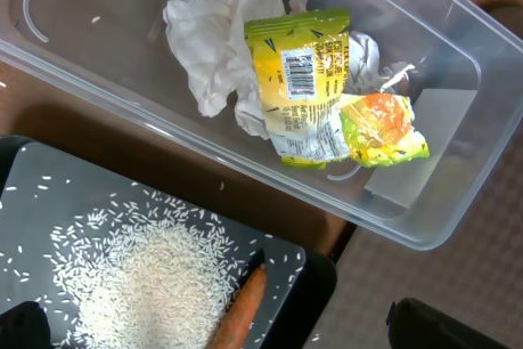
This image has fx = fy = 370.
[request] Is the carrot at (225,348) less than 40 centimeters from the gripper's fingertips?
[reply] yes
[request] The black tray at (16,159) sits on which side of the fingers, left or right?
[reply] left
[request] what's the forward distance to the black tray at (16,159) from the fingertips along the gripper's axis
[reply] ~17.7 centimeters
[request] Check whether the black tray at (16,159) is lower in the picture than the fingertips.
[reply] no
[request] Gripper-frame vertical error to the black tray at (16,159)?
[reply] down: 2.6 centimeters
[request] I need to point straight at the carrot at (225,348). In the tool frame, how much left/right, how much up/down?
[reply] right: 0.8 centimeters / down: 18.4 centimeters
